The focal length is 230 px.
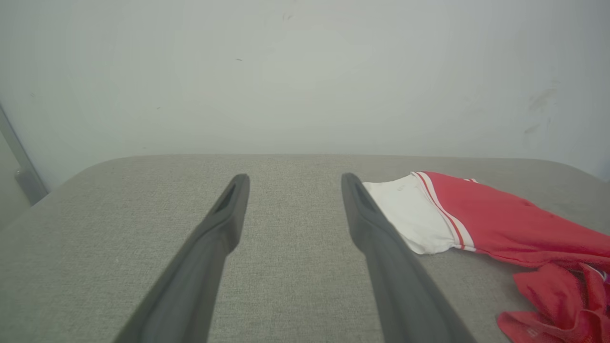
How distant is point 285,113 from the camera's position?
0.588 meters

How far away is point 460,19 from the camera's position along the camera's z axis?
0.516 meters

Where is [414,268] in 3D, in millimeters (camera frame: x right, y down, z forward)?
(30, 28, 61)

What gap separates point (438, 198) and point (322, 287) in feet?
0.689

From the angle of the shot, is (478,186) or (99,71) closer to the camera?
(478,186)

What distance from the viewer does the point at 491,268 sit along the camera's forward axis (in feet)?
0.797

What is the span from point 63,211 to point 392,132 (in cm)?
68.0

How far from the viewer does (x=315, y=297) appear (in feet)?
0.692

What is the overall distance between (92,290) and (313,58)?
536 millimetres

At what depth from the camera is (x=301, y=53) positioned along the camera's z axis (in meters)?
0.527

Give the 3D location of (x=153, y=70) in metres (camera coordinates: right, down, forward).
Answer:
(-0.341, -0.213, 0.519)

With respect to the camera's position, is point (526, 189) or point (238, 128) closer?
point (526, 189)

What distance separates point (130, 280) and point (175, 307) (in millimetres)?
225

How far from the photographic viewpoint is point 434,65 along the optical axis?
22.08 inches

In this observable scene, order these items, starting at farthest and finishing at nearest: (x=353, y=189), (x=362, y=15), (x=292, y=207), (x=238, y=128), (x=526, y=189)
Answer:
1. (x=238, y=128)
2. (x=362, y=15)
3. (x=526, y=189)
4. (x=292, y=207)
5. (x=353, y=189)

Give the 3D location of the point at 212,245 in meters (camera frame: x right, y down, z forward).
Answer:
(-0.027, 0.024, 0.070)

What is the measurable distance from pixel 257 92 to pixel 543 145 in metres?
0.894

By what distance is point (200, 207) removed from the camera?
0.306 metres

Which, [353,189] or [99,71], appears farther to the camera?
[99,71]

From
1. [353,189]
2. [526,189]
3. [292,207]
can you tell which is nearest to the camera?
[353,189]

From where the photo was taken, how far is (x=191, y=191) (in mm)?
339

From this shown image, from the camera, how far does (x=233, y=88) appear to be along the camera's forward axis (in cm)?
55.2

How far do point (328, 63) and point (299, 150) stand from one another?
0.760ft
